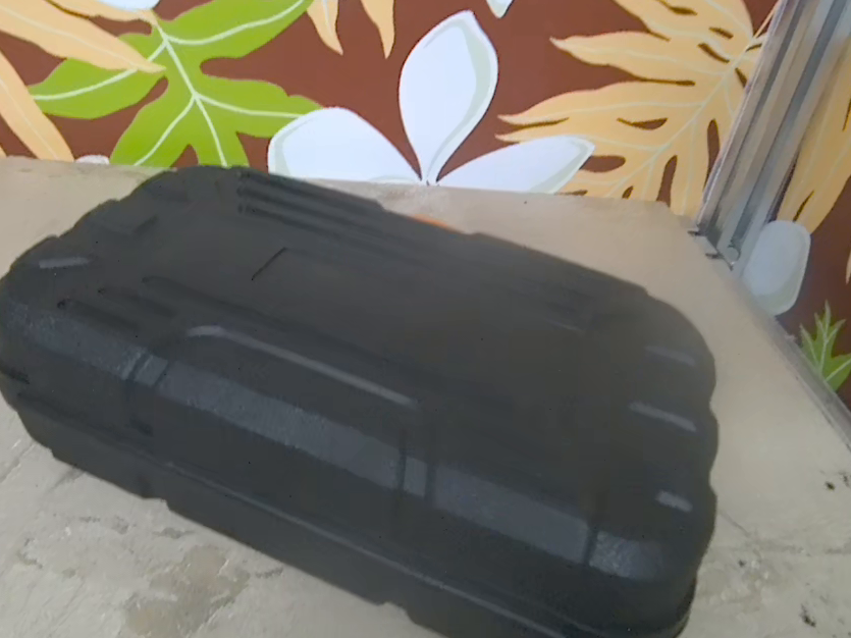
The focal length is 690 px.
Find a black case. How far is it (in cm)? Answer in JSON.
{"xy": [413, 403], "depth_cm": 20.4}
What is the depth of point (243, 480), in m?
0.212
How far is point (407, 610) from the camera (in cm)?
21.5
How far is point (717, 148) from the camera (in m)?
0.494
